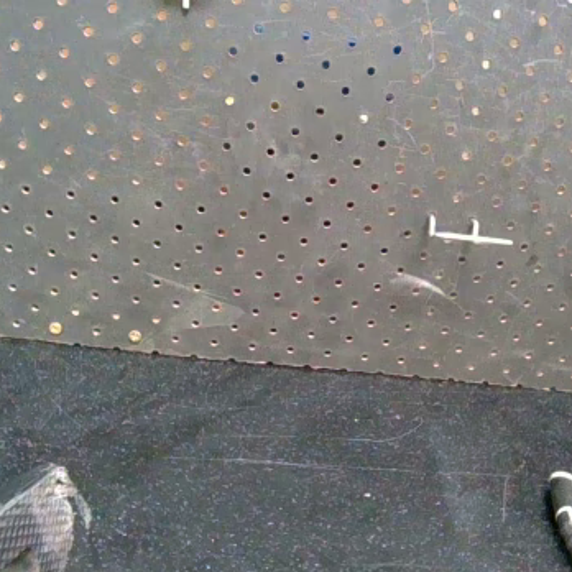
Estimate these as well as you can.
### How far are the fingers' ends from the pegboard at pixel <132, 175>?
27.1 centimetres

